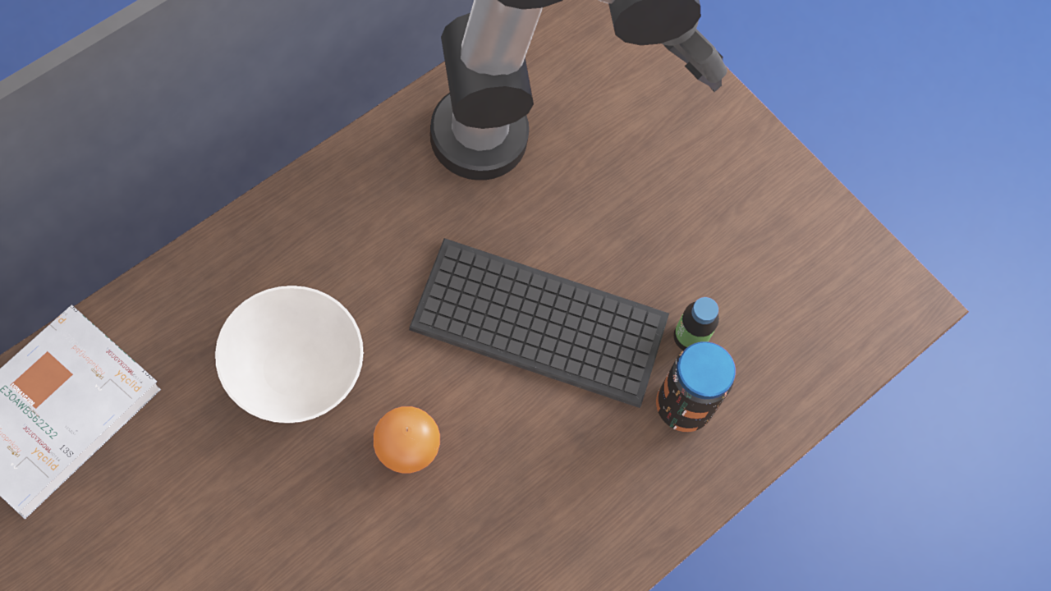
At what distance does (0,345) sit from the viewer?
6.492 ft

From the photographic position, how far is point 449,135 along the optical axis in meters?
1.793

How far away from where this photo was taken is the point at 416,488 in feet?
5.393

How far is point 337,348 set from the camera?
168.6 centimetres

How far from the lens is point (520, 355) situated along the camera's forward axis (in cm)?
170.7

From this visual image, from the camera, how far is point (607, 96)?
1.879 meters

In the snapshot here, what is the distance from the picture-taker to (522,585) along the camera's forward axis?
63.41 inches

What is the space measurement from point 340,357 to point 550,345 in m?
0.258

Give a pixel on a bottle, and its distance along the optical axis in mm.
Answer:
[696,322], 1676 mm

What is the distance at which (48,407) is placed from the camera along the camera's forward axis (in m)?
1.610

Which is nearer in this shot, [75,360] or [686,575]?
[75,360]

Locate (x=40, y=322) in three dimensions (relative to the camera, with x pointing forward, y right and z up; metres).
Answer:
(2.010, -0.703, -0.040)

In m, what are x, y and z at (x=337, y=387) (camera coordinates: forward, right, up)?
(1.663, -0.226, -0.111)

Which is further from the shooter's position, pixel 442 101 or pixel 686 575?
pixel 686 575

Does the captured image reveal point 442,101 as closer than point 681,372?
No

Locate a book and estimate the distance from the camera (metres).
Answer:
[62, 406], 1.612 metres

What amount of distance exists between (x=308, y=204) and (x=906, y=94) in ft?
5.368

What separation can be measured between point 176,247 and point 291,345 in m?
0.198

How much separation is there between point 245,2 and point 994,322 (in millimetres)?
1701
